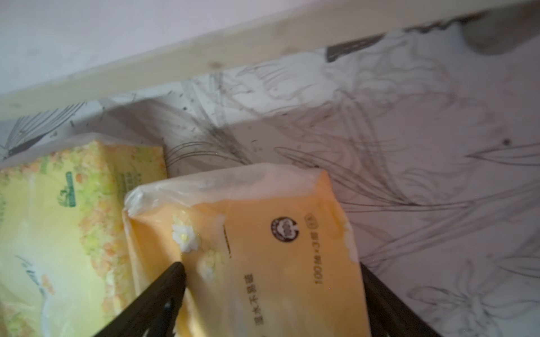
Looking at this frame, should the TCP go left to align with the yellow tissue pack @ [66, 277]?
Yes.
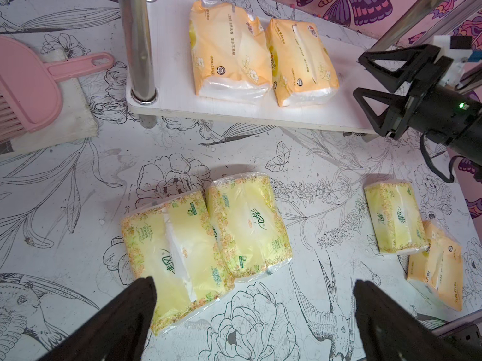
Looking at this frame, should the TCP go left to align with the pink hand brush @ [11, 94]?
Yes.
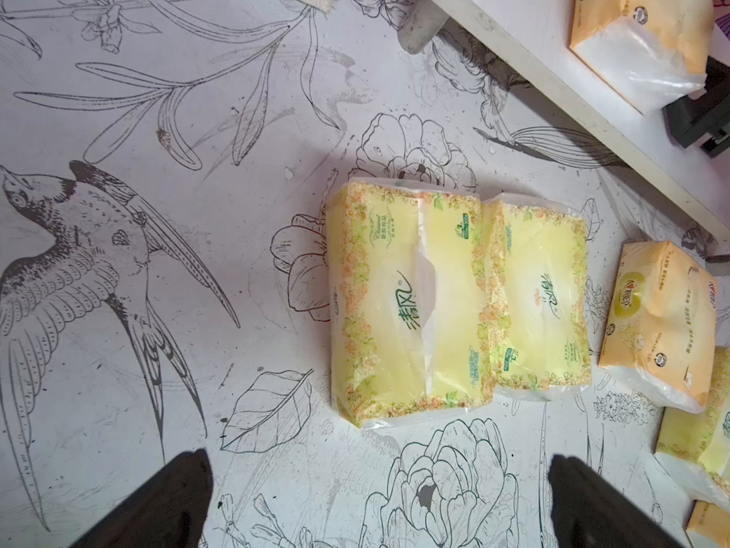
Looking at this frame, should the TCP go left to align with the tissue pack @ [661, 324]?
No.
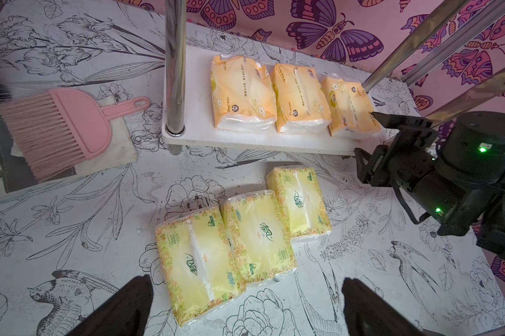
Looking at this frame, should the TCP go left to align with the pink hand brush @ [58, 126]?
Yes.
